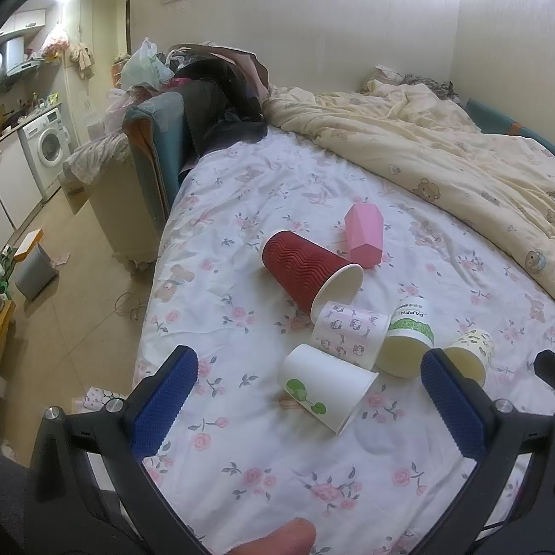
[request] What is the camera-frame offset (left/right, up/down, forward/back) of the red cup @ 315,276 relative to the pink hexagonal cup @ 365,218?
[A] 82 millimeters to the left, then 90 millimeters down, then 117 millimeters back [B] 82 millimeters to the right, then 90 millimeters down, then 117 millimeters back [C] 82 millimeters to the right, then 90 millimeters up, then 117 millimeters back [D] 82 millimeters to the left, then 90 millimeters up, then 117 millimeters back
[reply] A
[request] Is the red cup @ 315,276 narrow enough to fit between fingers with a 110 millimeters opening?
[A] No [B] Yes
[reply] B
